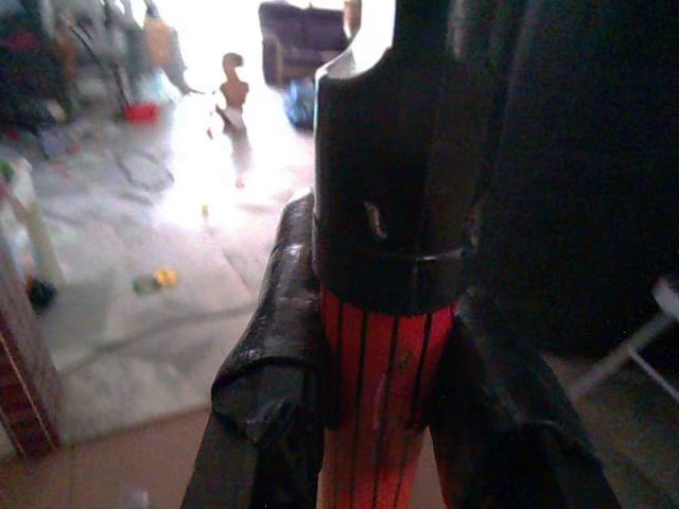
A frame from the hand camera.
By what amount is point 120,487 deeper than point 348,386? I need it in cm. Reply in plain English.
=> 77.5 cm, approximately.
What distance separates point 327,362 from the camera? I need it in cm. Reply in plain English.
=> Roughly 6.9 cm from the viewpoint.
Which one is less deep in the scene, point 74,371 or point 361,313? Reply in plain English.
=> It's point 361,313.
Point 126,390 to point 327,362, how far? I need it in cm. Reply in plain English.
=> 113.2 cm or so.
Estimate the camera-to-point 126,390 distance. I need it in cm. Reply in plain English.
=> 102.7 cm, roughly.
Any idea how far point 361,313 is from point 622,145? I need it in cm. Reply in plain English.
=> Roughly 109.3 cm in a straight line.
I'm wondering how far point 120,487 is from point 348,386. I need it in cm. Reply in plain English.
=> Looks like 99.3 cm.
